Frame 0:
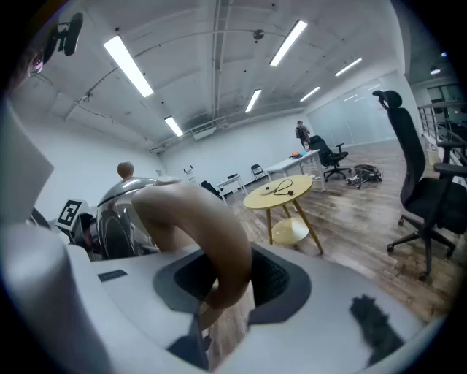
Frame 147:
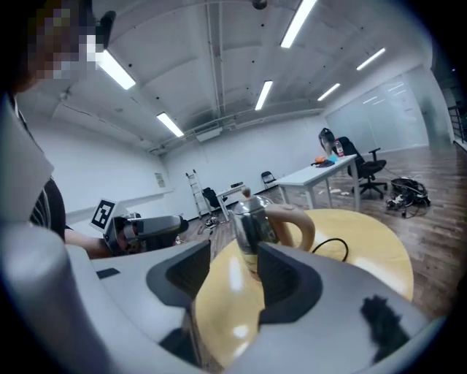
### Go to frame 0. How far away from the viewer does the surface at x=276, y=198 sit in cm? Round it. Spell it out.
Seventy-six centimetres

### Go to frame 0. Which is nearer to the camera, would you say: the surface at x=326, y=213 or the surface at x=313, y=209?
The surface at x=326, y=213

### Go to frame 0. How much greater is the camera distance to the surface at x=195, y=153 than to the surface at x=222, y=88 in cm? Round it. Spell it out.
One hundred seventy centimetres

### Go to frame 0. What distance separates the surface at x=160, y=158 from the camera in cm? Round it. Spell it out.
Four hundred thirty-five centimetres

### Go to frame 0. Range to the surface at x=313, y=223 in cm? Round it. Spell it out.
One hundred twenty-three centimetres

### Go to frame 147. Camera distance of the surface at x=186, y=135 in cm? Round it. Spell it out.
Three hundred fifty-seven centimetres

